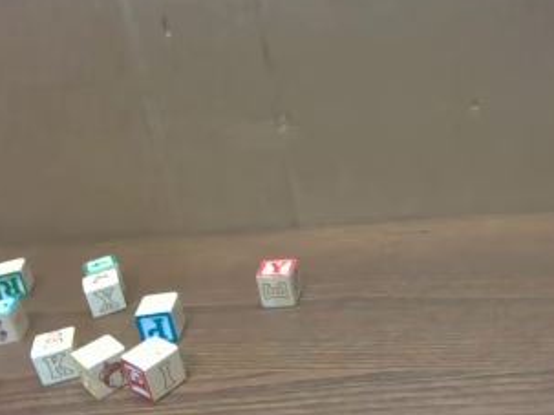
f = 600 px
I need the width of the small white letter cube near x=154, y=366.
1.6 in

